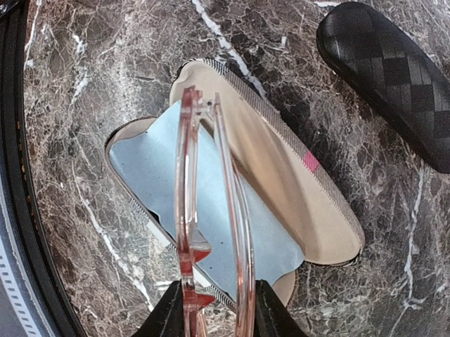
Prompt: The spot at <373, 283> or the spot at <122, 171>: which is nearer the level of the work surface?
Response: It's the spot at <373, 283>.

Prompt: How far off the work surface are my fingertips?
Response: The tips are 3.1 in up.

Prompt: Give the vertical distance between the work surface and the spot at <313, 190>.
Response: It's 1.9 in up.

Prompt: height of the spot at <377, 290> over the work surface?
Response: It's 0.0 in up.

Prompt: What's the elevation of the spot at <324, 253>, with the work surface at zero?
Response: It's 1.2 in up.

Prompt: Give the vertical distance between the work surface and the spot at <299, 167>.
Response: It's 2.0 in up.

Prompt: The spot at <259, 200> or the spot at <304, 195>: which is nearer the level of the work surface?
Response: It's the spot at <259, 200>.

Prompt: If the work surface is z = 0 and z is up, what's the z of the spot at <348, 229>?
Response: It's 1.8 in up.

